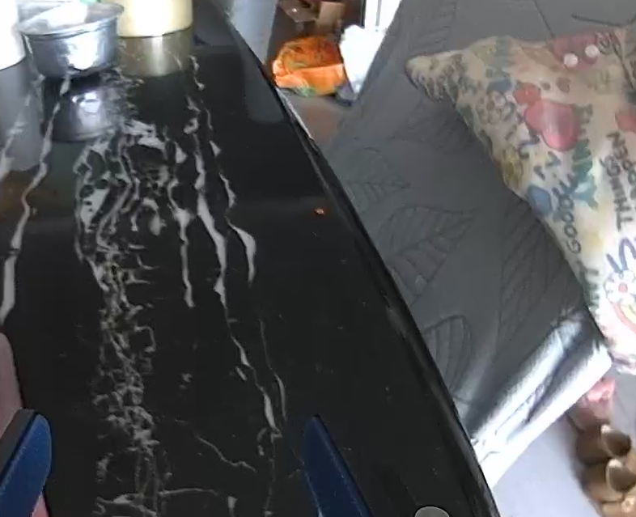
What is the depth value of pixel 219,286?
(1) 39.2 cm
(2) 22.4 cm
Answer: 2
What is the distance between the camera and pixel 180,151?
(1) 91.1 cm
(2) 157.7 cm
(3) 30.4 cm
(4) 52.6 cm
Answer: 3
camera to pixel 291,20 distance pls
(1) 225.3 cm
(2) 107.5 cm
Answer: 1
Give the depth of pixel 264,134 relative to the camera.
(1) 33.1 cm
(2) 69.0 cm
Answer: 1
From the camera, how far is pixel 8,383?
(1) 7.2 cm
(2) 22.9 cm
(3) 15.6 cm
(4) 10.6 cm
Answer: 3
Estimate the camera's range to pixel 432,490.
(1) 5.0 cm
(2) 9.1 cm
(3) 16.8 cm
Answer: 3
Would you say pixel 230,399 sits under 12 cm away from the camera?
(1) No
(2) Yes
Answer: 1
